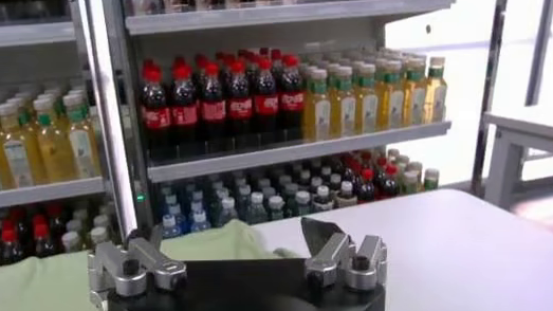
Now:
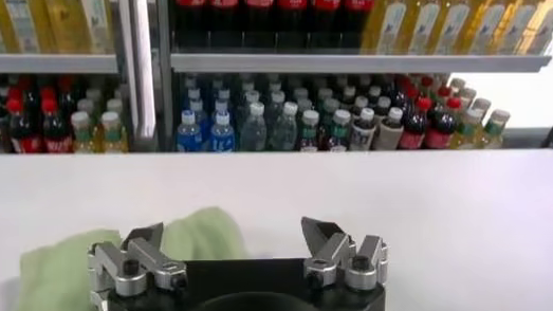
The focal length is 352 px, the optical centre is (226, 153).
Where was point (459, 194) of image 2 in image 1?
[378, 232]
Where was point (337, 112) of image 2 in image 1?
[298, 193]
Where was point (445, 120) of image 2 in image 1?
[389, 184]
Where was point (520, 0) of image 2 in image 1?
[413, 85]
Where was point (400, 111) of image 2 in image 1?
[350, 183]
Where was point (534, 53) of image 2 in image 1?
[437, 120]
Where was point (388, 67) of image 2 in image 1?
[334, 148]
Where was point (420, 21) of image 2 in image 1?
[343, 111]
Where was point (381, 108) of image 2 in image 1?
[334, 184]
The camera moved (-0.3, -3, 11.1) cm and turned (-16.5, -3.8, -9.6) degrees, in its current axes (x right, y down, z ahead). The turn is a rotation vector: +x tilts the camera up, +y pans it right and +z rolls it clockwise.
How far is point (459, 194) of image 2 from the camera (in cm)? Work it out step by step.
Same point in image 1: (378, 232)
Lens distortion: small
With the camera's turn undone = (378, 232) rotated by (16.5, 3.8, 9.6) degrees = (394, 157)
Disparity in x = 394 - 459 = -65 px
Pixels from centre = 394 - 226 = 168 px
Depth = (focal length * move right - pixels from centre * move ahead) / disparity = (352 * (-0.3) - 168 * 11.1) / (-65) = (-105.6 - 1864.8) / (-65) = -1970.4 / (-65) = 30.3 cm
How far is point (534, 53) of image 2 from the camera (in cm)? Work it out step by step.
Same point in image 1: (437, 120)
Lens distortion: small
With the camera's turn undone = (437, 120) rotated by (16.5, 3.8, 9.6) degrees = (496, 51)
Disparity in x = 496 - 534 = -38 px
Pixels from centre = 496 - 226 = 270 px
Depth = (focal length * move right - pixels from centre * move ahead) / disparity = (352 * (-0.3) - 270 * 11.1) / (-38) = (-105.6 - 2997) / (-38) = -3102.6 / (-38) = 81.6 cm
